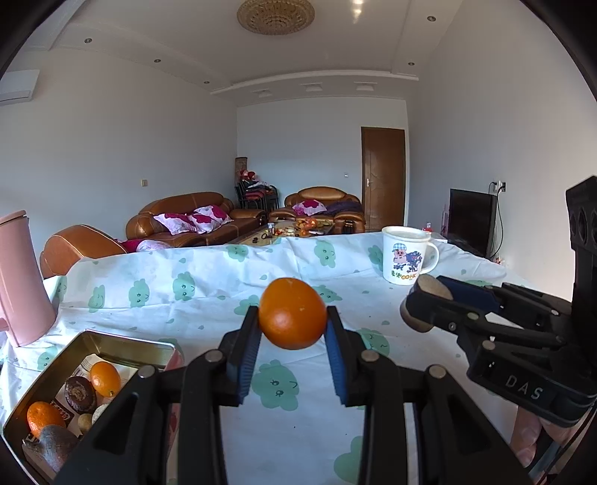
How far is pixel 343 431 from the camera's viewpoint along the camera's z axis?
0.141 metres

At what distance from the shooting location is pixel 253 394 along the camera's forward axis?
0.183 metres

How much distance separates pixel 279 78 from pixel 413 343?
4158 millimetres

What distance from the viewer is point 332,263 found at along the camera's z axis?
1.489 ft

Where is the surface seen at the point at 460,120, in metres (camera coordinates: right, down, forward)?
(1.729, -1.383, 1.540)

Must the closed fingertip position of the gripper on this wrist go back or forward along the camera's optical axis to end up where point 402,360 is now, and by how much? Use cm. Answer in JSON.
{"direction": "forward", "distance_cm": 7.9}

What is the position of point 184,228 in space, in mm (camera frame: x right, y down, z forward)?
(-1166, -296, 2279)

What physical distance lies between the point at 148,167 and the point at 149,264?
9.193 feet

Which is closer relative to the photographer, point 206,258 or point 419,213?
point 206,258

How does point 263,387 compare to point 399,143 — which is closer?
point 263,387

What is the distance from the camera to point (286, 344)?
3.93 inches

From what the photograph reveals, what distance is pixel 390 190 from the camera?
3988 mm

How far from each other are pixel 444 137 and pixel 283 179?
3.114 m

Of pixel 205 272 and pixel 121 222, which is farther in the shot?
pixel 121 222

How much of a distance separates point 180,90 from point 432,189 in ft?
13.378

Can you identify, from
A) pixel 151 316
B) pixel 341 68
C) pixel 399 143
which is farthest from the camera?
pixel 399 143

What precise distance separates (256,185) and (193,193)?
1361 mm

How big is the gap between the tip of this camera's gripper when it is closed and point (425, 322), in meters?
0.091

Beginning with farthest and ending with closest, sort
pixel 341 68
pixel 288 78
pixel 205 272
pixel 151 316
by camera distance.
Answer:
pixel 288 78, pixel 341 68, pixel 205 272, pixel 151 316

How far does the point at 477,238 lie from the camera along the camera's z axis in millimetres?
1264

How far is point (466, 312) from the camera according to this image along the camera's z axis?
0.095 metres

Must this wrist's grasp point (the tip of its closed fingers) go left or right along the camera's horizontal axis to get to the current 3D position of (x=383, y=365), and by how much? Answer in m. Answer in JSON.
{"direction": "right", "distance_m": 0.033}

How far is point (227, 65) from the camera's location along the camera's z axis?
2453 millimetres

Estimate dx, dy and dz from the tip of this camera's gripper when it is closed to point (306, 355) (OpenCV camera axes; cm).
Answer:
(1.6, 7.7, 10.7)

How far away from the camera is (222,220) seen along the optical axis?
300.9 centimetres

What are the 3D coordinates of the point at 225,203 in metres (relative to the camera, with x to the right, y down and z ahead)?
(-1.115, -0.879, 3.665)

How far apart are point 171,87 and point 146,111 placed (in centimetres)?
68.3
